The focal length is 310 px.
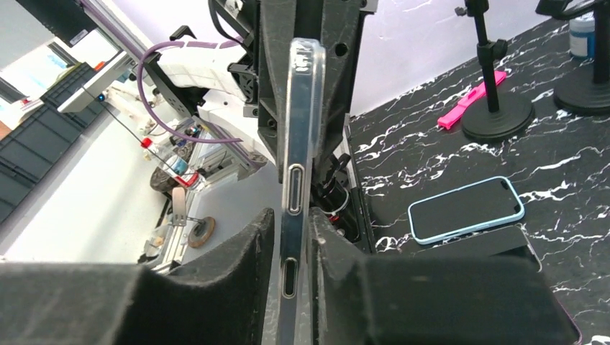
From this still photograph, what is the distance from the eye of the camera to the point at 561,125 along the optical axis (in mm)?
472

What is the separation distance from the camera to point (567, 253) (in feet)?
1.20

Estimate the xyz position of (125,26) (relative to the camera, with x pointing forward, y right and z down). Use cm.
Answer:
(66.7, -38.9, -32.3)

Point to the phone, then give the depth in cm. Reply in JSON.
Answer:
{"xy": [301, 129], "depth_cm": 11.5}

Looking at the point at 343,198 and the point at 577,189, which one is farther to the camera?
the point at 343,198

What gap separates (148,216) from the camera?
2.36 metres

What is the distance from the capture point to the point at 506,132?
0.50 meters

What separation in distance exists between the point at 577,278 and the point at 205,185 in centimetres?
93.0

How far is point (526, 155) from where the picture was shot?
0.47m

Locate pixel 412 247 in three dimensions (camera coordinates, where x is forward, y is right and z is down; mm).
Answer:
(478, 165, 111)

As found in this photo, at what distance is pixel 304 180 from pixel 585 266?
0.40 meters

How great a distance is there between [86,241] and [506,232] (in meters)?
2.29

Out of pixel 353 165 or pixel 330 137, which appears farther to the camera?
pixel 353 165

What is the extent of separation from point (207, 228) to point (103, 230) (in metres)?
1.66

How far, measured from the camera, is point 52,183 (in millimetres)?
2048

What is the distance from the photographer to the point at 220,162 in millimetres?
1038

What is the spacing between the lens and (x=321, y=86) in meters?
0.11

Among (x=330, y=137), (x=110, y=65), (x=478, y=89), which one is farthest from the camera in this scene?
(x=110, y=65)
